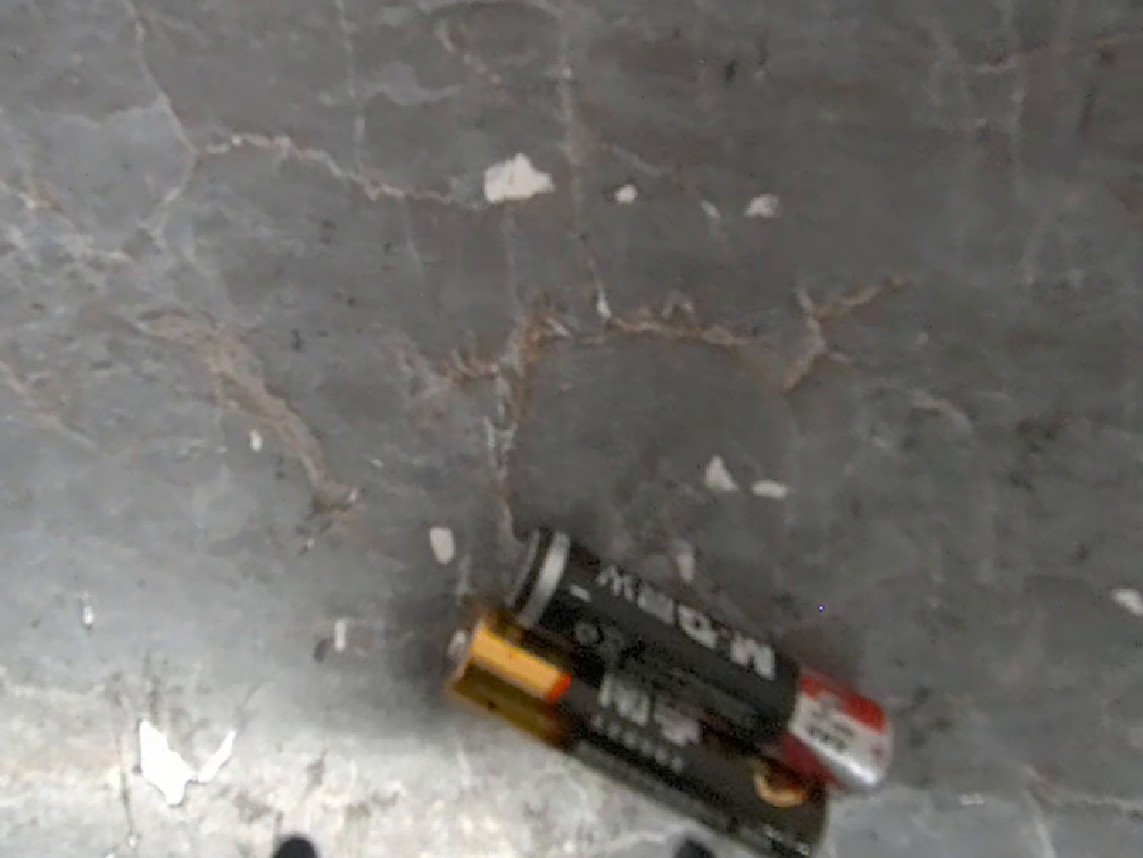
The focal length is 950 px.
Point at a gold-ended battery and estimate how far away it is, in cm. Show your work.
Position in the image: (606, 719)
Edge pixels: (466, 645), (822, 830)
Span in the image = sqrt((822 - 466)**2 + (830 - 645)**2) = 401 px
Real span ~ 4.3 cm
Distance = focal length * real span / span in the image = 950 * 4.3 / 401 = 10.2 cm
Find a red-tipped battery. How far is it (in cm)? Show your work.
Position in the image: (587, 613)
Edge pixels: (518, 578), (888, 772)
Span in the image = sqrt((888 - 518)**2 + (772 - 578)**2) = 418 px
Real span ~ 4.3 cm
Distance = focal length * real span / span in the image = 950 * 4.3 / 418 = 9.8 cm
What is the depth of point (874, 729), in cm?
10.0
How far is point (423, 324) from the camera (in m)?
0.103
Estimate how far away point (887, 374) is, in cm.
10.2
